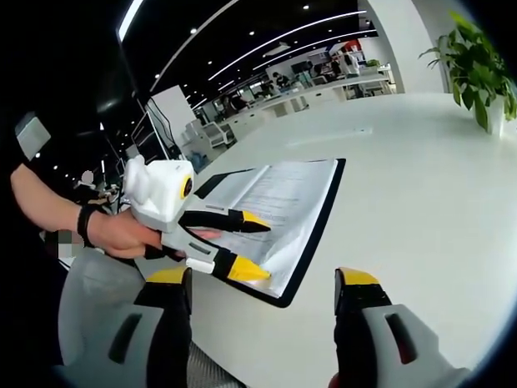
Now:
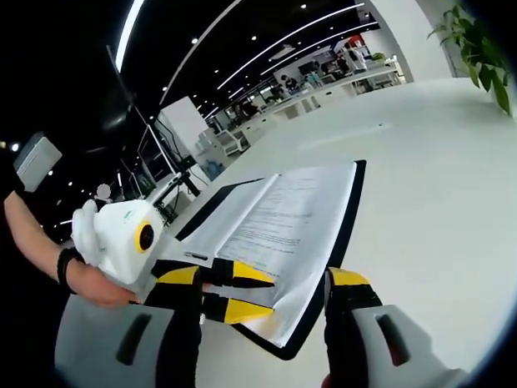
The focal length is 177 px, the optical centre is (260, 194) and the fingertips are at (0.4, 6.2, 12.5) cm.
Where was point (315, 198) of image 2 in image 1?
[301, 186]
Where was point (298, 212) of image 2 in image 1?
[287, 196]
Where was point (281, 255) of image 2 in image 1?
[273, 228]
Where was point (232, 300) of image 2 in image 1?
[236, 256]
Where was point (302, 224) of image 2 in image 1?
[290, 205]
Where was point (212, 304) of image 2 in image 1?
[223, 257]
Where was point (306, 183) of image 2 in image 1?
[293, 175]
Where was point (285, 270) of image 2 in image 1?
[277, 238]
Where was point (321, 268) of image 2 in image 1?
[305, 239]
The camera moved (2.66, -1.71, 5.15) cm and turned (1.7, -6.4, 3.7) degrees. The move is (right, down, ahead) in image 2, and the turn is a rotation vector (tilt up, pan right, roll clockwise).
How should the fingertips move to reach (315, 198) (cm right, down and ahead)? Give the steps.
Match in image 1: (301, 186)
Lens distortion: small
Without the rotation = (301, 186) rotated by (-1.7, 6.4, -3.7) degrees = (322, 188)
Disparity in y = 188 - 198 = -10 px
Pixels from centre = 188 - 194 = -6 px
Depth = (focal length * move down - pixels from centre * move ahead) / disparity = (177 * (-1.71) - (-6) * 5.15) / (-10) = (-302.67 - (-30.9)) / (-10) = -271.77 / (-10) = 27.2 cm
Right of the camera ~ 8.9 cm
Down from the camera ~ 0.6 cm
From the fingertips = (right, down, depth) - fingertips = (8.9, 0.6, 27.2) - (0.4, 6.2, 12.5) = (8.5, -5.6, 14.7) cm
Between the fingers? no
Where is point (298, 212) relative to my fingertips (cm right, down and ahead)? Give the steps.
Match in image 1: (287, 196)
Lens distortion: small
Without the rotation = (287, 196) rotated by (-1.7, 6.4, -3.7) degrees = (308, 199)
Disparity in y = 199 - 212 = -13 px
Pixels from centre = 199 - 194 = 5 px
Depth = (focal length * move down - pixels from centre * move ahead) / disparity = (177 * (-1.71) - 5 * 5.15) / (-13) = (-302.67 - 25.75) / (-13) = -328.42 / (-13) = 25.3 cm
Right of the camera ~ 5.6 cm
Down from the camera ~ 2.6 cm
From the fingertips = (right, down, depth) - fingertips = (5.6, 2.6, 25.3) - (0.4, 6.2, 12.5) = (5.2, -3.6, 12.8) cm
Between the fingers? no
